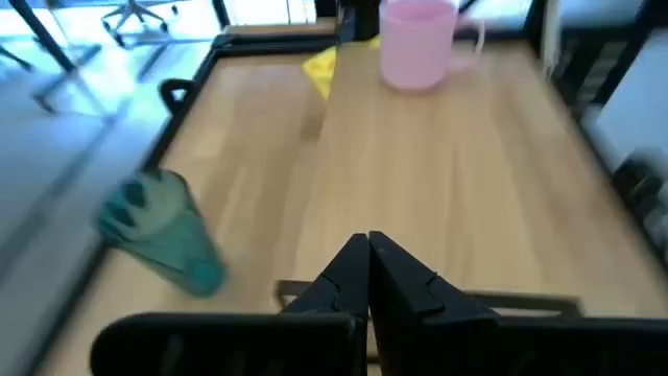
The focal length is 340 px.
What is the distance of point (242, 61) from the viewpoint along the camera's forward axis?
2.680ft

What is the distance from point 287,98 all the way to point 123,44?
10.077 feet

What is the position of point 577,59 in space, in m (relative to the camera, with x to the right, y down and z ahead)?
(0.540, -0.298, 0.749)

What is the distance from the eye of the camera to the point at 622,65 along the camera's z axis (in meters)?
0.751

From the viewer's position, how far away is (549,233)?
17.26 inches

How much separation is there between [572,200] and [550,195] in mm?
28

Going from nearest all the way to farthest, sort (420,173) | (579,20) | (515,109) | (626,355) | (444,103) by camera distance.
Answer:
(626,355) → (420,173) → (444,103) → (515,109) → (579,20)

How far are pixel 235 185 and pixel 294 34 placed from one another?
474 millimetres

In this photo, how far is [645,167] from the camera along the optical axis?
1.468 ft

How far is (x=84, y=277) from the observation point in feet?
1.486

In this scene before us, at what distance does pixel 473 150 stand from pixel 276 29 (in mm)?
704

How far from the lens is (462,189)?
0.316 m

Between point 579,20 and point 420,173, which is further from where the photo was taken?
point 579,20

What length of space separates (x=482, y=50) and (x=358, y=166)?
56.7cm

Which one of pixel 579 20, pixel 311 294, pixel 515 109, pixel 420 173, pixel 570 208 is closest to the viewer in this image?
pixel 311 294

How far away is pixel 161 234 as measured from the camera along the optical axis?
1.005 feet

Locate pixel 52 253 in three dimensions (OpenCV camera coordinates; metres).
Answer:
(-1.326, 0.285, 1.555)

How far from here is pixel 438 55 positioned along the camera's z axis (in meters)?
0.389

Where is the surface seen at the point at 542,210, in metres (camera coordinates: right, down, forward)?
(0.282, 0.025, 0.461)

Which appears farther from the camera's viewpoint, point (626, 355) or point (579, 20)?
point (579, 20)

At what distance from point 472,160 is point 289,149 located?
0.339 metres

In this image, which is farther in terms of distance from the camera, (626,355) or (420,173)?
(420,173)

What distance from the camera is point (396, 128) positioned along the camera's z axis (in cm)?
37.4
